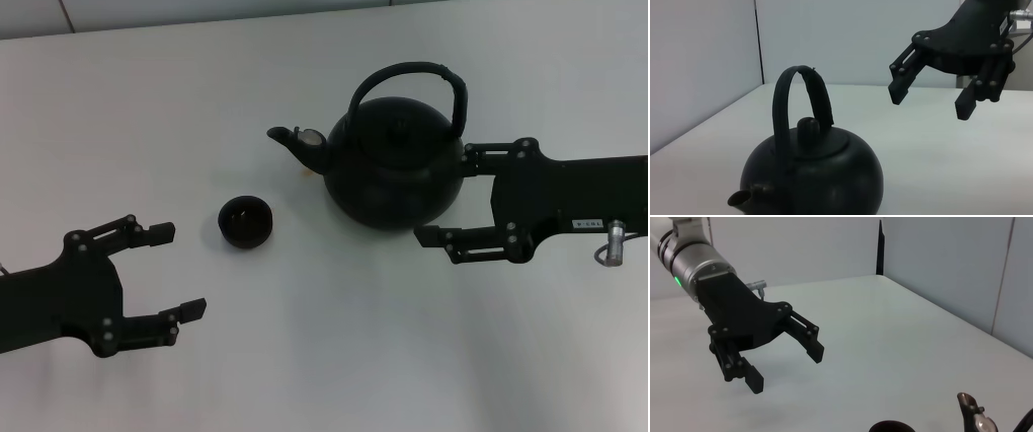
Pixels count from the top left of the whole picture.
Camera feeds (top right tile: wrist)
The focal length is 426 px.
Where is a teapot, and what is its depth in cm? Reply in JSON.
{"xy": [811, 194], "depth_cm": 35.0}
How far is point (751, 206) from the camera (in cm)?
35.9
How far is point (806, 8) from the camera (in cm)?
83.7
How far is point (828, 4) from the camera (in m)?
0.82
